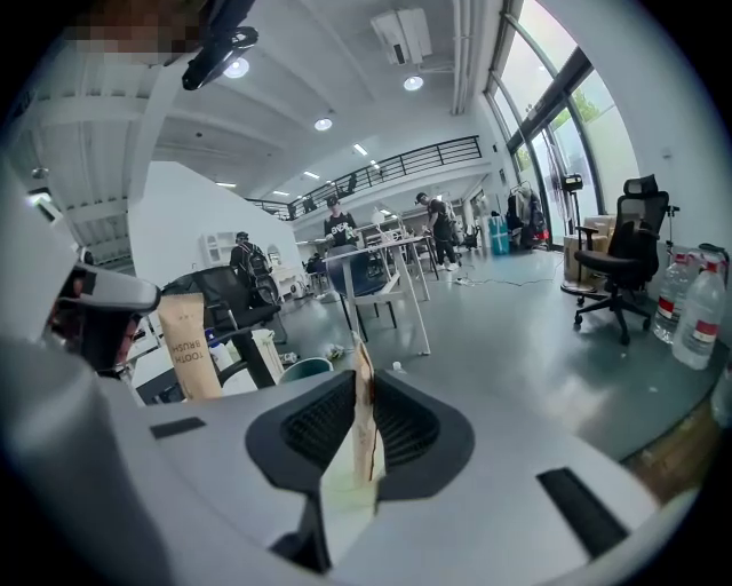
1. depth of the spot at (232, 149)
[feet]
14.4
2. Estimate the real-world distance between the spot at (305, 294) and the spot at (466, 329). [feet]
12.0
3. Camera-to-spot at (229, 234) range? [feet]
10.1
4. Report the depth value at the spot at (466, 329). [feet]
4.0
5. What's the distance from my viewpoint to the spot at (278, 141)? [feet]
15.9
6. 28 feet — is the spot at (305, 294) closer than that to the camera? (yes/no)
yes
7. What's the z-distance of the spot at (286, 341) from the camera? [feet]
5.6
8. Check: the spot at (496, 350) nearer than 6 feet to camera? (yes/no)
yes
